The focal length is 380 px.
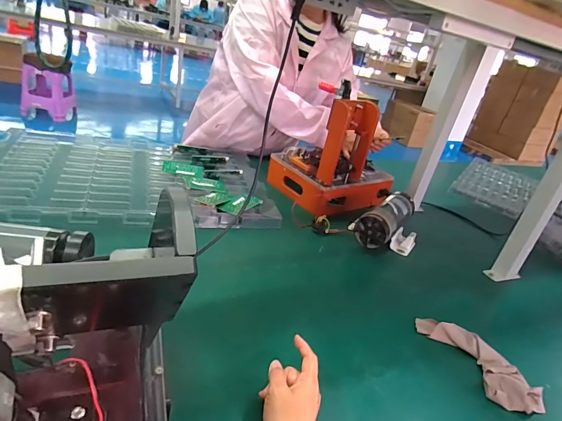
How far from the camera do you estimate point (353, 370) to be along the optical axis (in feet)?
1.86

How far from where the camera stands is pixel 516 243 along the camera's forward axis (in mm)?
855

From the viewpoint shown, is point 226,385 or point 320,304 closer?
point 226,385

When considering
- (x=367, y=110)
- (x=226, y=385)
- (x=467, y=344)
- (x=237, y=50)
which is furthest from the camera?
(x=237, y=50)

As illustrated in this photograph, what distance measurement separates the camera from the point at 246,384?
52.0cm

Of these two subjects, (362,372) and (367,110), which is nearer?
(362,372)

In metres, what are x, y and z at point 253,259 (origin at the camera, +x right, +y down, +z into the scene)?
(-0.057, 0.100, 0.778)

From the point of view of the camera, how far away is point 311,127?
42.62 inches

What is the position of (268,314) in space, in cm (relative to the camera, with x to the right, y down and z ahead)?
(-2.1, 17.8, 64.7)

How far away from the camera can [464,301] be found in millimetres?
859

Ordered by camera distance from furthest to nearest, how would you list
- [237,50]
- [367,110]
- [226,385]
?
[237,50], [367,110], [226,385]

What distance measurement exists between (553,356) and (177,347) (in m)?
0.73

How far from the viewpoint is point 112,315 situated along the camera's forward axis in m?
0.31

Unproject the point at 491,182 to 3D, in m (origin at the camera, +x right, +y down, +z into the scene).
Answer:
(0.899, -0.120, 1.589)

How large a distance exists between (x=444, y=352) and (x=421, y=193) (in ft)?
1.93

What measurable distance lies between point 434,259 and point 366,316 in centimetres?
31.6

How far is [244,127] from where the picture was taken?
1.19 meters

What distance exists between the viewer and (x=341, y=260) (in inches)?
33.72

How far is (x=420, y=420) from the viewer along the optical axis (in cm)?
52.1

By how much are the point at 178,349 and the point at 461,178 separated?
1.33 meters

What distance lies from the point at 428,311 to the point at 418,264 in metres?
0.16

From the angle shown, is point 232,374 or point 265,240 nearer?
point 232,374

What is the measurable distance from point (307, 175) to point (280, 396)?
67.4cm
